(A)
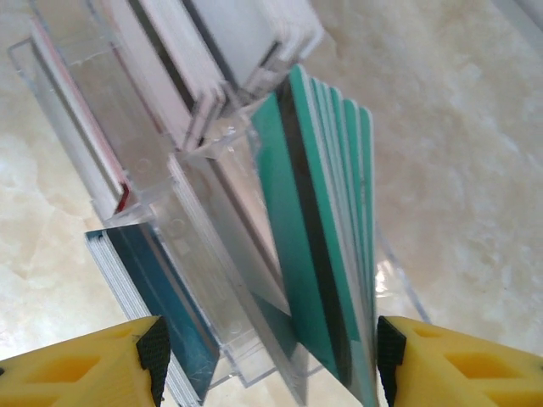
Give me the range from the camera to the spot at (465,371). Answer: 7.0 centimetres
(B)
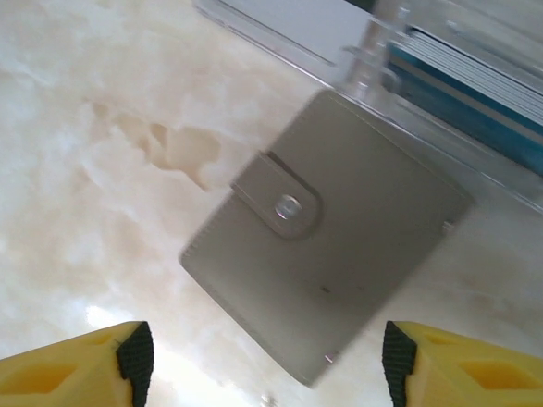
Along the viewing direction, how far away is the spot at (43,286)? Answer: 18.6 centimetres
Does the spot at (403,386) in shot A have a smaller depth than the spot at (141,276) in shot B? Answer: Yep
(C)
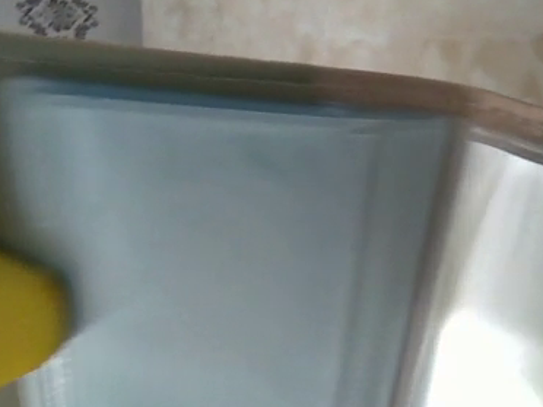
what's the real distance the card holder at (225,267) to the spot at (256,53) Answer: 22.1 centimetres
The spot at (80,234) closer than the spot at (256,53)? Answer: Yep
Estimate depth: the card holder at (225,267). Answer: 10.1 centimetres
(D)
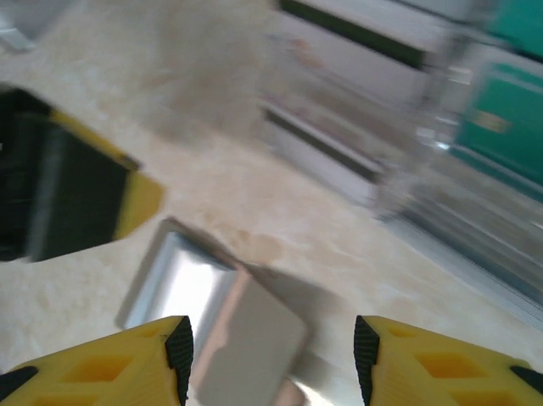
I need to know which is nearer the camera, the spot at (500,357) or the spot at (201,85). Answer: The spot at (500,357)
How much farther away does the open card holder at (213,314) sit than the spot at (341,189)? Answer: 4.4 centimetres
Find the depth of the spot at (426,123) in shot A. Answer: 22.9 centimetres
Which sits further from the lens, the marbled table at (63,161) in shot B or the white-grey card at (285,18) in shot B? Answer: The marbled table
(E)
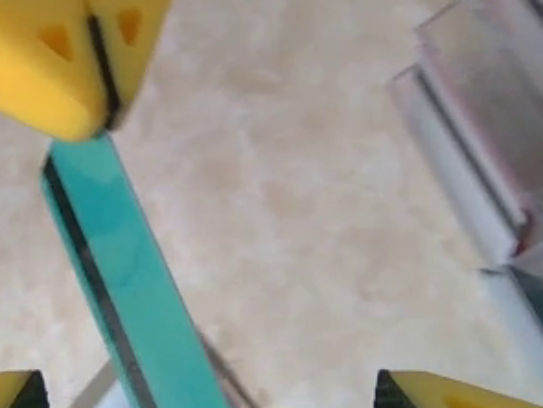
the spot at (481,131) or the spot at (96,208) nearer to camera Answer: The spot at (96,208)
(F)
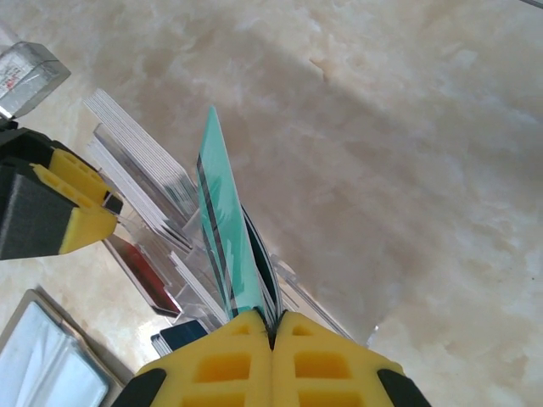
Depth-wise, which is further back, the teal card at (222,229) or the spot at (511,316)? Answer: The spot at (511,316)
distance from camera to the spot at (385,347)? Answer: 21.2 centimetres
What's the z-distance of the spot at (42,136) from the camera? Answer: 24.3 centimetres
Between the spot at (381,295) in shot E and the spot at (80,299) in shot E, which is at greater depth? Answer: The spot at (80,299) in shot E
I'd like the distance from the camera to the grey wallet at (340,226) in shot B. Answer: 16.7 centimetres
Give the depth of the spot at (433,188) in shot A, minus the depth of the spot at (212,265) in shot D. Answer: -3.7 centimetres
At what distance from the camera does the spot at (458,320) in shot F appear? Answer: 20.1 centimetres
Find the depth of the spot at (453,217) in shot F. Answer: 21.5 centimetres
